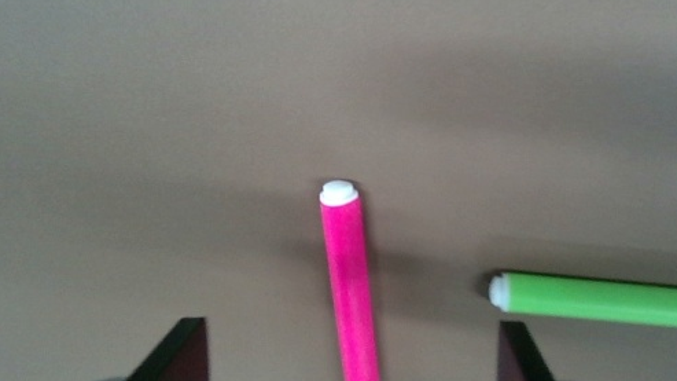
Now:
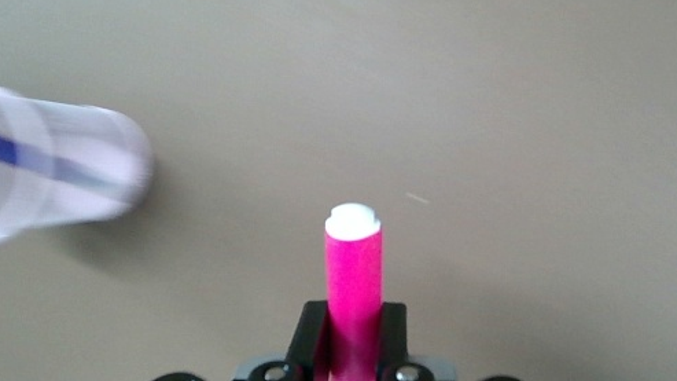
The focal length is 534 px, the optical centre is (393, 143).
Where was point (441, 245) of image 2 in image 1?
[2, 161]
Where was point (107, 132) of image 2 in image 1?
out of view
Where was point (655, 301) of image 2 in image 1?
[307, 164]
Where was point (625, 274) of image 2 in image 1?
[254, 136]
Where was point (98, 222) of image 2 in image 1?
out of view
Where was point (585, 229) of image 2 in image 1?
[177, 84]
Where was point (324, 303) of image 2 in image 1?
on the gripper
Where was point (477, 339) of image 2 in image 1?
[103, 270]
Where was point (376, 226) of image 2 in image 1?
moved
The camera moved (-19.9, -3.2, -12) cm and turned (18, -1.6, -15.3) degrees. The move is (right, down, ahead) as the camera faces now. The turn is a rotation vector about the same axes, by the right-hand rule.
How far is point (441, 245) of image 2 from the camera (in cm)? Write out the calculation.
Same point in image 1: (2, 161)
Lens distortion: small
Corrected for the turn = (2, 161) rotated by (-18, 1.6, 15.3) degrees = (0, 225)
Disparity in x = 0 − 441 = -441 px
Pixels from centre = 0 − 393 = -393 px
Depth = (focal length × move right − pixels from centre × move ahead) ÷ disparity = (534 × (-19.9) − (-393) × (-12)) ÷ (-441) = (-10626.6 − 4716) ÷ (-441) = -15342.6 ÷ (-441) = 34.8 cm
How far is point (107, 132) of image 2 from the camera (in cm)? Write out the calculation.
Same point in image 1: out of view, so can't triangulate
Depth by eye ≈ 35.0 cm
